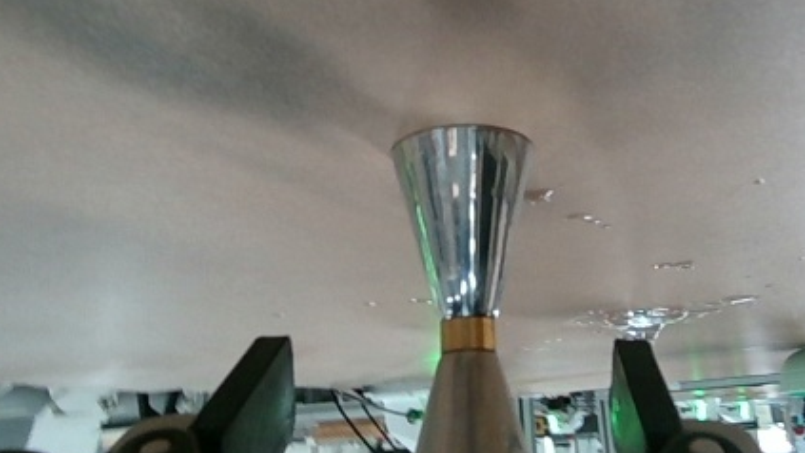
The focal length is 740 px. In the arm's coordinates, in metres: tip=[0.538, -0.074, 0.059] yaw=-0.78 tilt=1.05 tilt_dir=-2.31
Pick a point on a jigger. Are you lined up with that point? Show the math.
Jigger: at (463, 227)
Going straight down, the gripper lands at: (436, 121)
Error right in the picture ≈ 0.004 m
Error up in the picture ≈ -0.014 m
Picture right, in the arm's axes = (cos(yaw), sin(yaw)) = (cos(-0.78), sin(-0.78)) = (0.711, -0.703)
Picture up, in the arm's axes = (-sin(yaw), cos(yaw)) = (0.703, 0.711)
Move = error right · picture right + error up · picture up = 0.004 · (0.711, -0.703) + (-0.014) · (0.703, 0.711) = (-0.007, -0.013) m
Target = tip + move = (0.538, -0.074) + (-0.007, -0.013) = (0.531, -0.087) m
Distance to move = √((-0.007)² + (-0.013)²) = 0.015 m
Lined up (within 0.02 m)? 0.015 < 0.02, so yes
